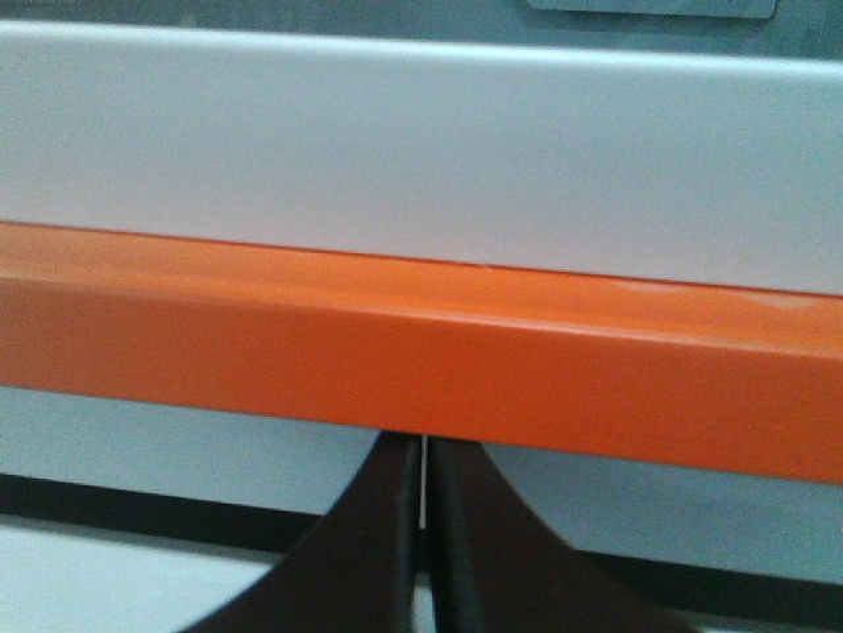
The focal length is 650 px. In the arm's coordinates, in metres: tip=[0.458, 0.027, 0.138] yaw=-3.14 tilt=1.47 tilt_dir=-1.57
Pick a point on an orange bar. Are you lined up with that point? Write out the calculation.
Orange bar: pixel (704, 376)
Where the gripper would land if lowered vertically: (423, 458)
Gap right in the picture ≈ 0.040 m
Gap up in the picture ≈ -0.013 m (measured in the arm's xy plane; from this camera angle, the point appears above the landing spot)
Picture right, in the arm's axes = (cos(yaw), sin(yaw)) = (cos(-3.14), sin(-3.14)) = (-1.000, -0.002)
Picture up, in the arm's axes = (-sin(yaw), cos(yaw)) = (0.002, -1.000)
Move = gap right × picture right + gap up × picture up = 0.040 × (-1.000, -0.002) + (-0.013) × (0.002, -1.000) = (-0.040, 0.013) m
Goal = tip + move = (0.458, 0.027) + (-0.040, 0.013) = (0.418, 0.040) m
Length of the move = √((-0.040)² + 0.013²) = 0.042 m
Lined up (within 0.02 m)? 0.042 ≥ 0.02, so no
